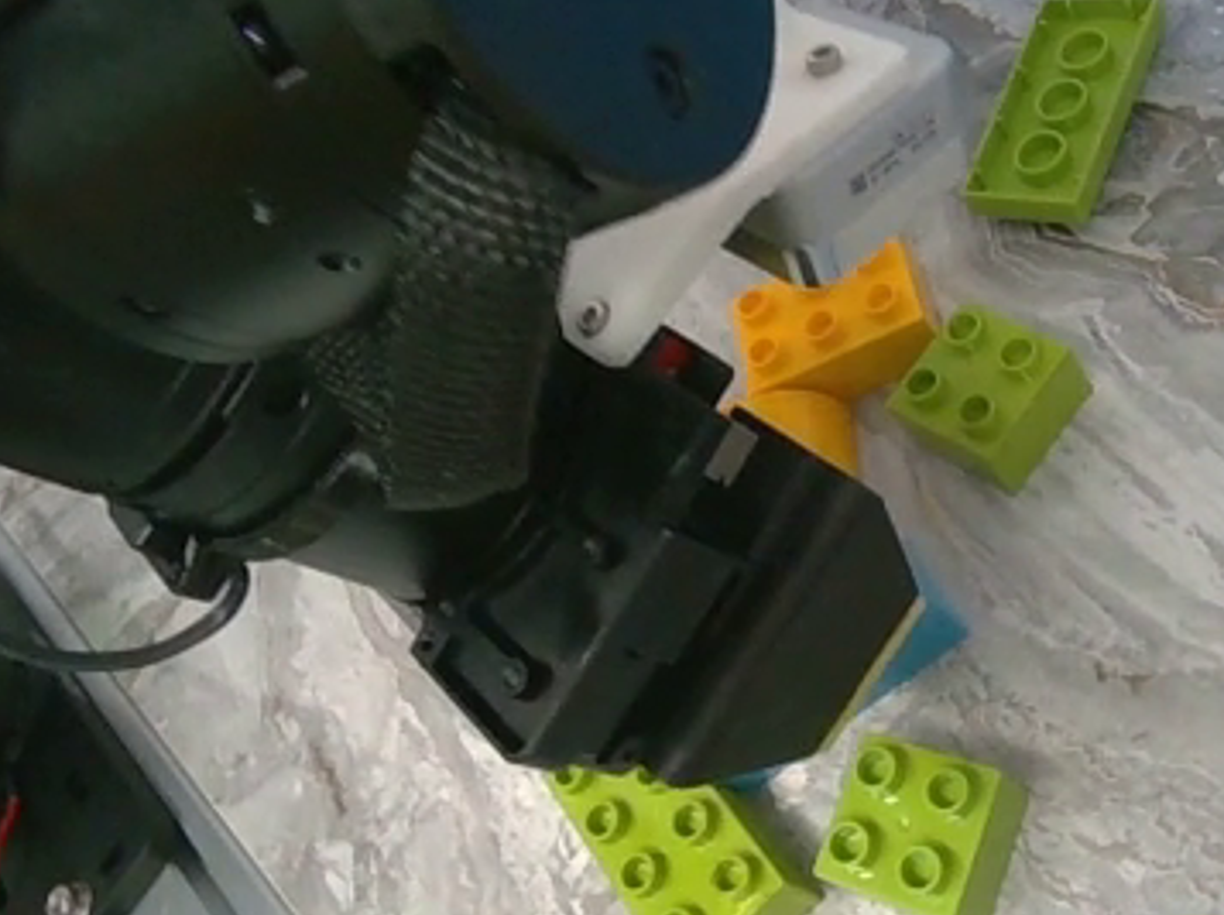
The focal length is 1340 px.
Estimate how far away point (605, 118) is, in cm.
10.5
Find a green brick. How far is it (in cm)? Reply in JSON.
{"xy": [924, 831], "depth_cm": 26.5}
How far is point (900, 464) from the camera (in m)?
0.326
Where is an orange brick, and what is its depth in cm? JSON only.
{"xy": [841, 337], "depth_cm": 32.7}
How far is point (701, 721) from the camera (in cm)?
21.7
